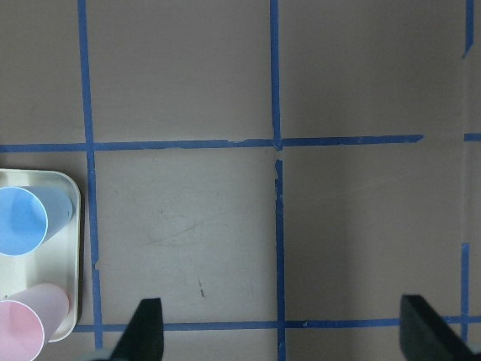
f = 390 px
Is the cup at (19, 218) right of the gripper or left of it? Answer: left
distance camera the cup at (19, 218) Answer: 18.7 inches
